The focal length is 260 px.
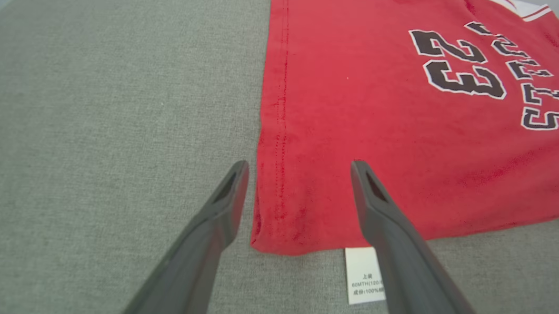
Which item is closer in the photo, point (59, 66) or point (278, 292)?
point (278, 292)

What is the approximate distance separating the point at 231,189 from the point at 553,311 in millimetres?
209

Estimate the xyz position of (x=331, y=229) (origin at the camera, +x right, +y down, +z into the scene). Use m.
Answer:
(0.030, 0.041, 0.149)

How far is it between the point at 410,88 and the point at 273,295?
7.07 inches

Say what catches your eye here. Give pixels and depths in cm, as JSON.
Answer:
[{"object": "white care label", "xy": [364, 274], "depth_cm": 14.1}, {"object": "jersey", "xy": [382, 117], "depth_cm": 18.3}]

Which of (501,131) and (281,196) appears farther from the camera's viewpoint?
(501,131)

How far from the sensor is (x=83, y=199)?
0.490 feet

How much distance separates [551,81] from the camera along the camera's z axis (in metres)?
0.225

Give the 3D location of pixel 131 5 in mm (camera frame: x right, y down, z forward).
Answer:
(-138, -141, 234)

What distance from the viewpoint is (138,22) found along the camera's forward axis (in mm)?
219

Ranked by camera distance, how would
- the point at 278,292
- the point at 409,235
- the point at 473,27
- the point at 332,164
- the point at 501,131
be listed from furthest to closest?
1. the point at 473,27
2. the point at 501,131
3. the point at 332,164
4. the point at 278,292
5. the point at 409,235

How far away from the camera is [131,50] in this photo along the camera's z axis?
0.659 ft

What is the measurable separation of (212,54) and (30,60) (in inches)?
5.48

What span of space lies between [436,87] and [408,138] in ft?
0.211

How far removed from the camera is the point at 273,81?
18.9cm

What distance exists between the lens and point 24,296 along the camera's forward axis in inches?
5.20

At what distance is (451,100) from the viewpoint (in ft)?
0.645

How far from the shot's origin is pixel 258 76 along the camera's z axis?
7.66 inches
